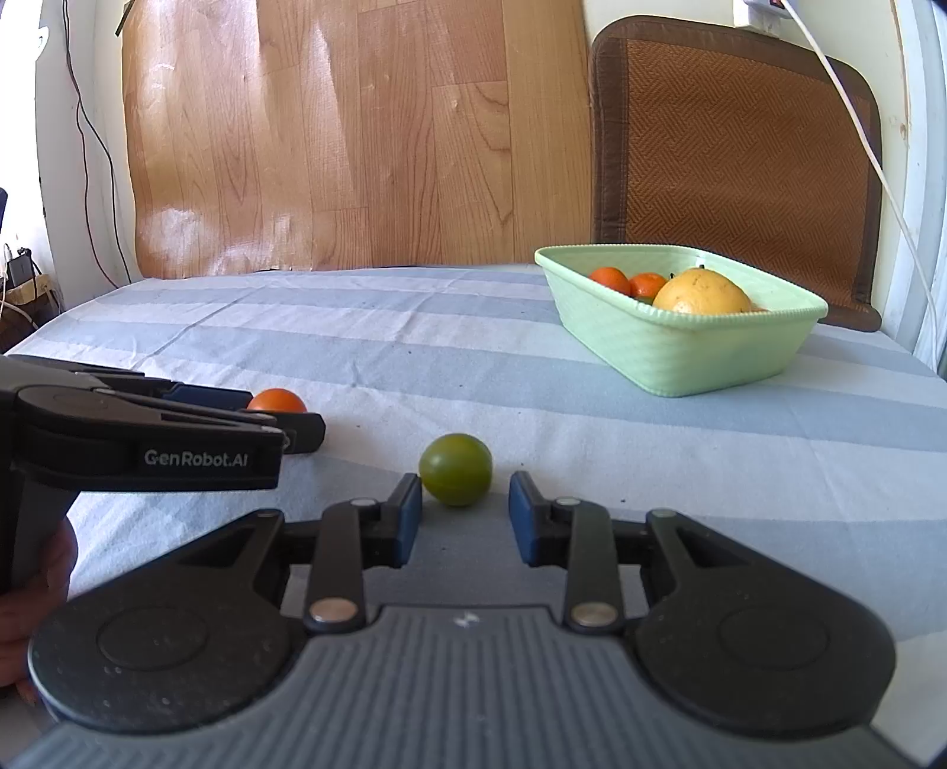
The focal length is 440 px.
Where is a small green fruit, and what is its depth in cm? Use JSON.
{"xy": [456, 469], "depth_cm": 14.1}
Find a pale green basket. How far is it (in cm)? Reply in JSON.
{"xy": [681, 349], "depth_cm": 20.0}
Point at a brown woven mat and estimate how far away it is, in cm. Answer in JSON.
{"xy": [740, 142], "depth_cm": 35.5}
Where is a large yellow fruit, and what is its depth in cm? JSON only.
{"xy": [702, 291], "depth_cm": 20.9}
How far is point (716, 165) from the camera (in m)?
0.377
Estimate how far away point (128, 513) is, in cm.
15.7
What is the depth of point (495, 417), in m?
0.219
